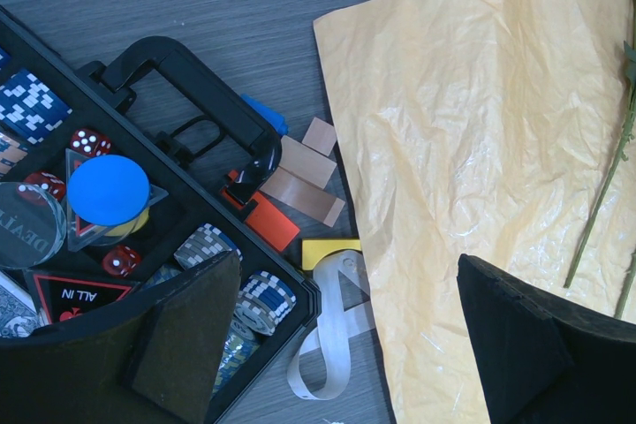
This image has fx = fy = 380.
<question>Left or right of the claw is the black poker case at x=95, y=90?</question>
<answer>Left.</answer>
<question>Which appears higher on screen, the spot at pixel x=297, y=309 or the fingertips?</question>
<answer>The fingertips.</answer>
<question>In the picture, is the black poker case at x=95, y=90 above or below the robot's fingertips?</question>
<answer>Above.</answer>
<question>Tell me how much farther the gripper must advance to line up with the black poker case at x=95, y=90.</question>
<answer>Approximately 15.7 centimetres.</answer>
